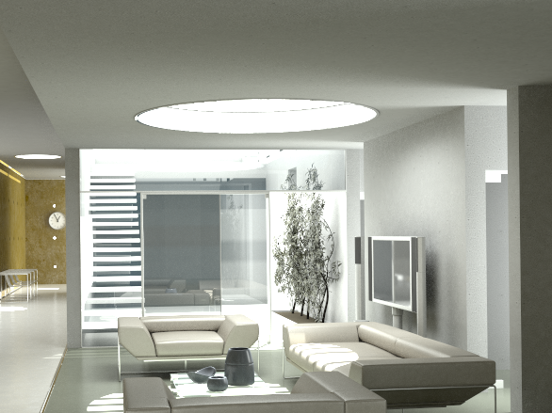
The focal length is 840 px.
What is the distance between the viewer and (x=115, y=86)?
258 inches

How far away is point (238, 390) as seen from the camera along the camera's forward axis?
6.96 metres

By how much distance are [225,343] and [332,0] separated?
5137mm

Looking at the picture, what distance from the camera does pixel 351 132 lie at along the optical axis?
994 cm

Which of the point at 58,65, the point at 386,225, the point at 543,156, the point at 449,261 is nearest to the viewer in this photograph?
the point at 58,65

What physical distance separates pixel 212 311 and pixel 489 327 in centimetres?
438

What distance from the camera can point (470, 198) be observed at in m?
7.98

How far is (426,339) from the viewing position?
7.33 m

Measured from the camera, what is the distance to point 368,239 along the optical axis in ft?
33.2

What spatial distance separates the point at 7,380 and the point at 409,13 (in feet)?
19.8

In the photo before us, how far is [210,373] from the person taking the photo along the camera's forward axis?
292 inches

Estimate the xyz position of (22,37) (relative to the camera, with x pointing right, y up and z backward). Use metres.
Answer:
(-1.50, 1.00, -4.88)

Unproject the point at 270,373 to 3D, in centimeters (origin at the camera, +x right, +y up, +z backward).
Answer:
(-6, -181, -905)

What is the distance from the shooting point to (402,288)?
354 inches

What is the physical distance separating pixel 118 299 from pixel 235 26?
7.09m

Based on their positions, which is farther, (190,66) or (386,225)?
(386,225)

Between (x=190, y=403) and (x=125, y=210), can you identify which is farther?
(x=125, y=210)

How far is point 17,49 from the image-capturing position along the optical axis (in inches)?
204

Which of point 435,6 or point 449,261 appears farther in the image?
point 449,261

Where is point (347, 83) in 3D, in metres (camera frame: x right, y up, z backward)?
(0.56, 0.97, -6.68)

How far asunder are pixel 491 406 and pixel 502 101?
8.99 feet

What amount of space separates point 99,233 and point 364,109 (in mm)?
4236

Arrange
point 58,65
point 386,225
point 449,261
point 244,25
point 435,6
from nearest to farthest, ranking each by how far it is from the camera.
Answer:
1. point 435,6
2. point 244,25
3. point 58,65
4. point 449,261
5. point 386,225
